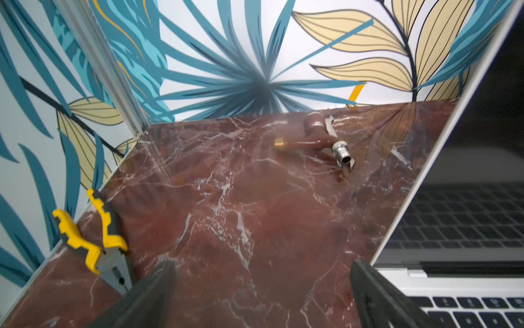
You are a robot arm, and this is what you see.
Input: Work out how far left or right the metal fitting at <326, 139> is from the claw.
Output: Right: 10.2cm
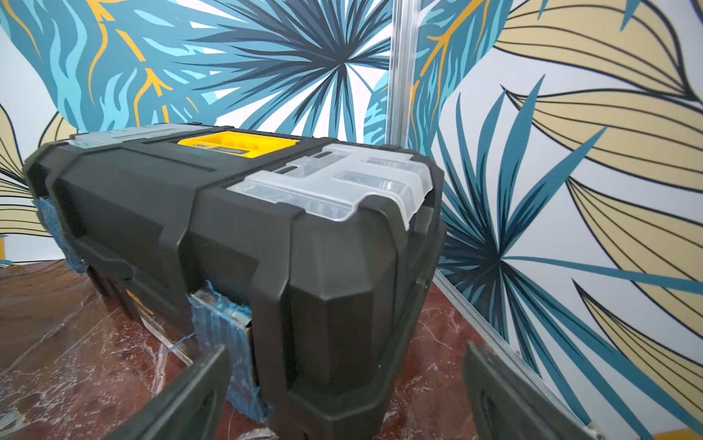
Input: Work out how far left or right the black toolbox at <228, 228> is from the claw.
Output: Left: 5.9cm
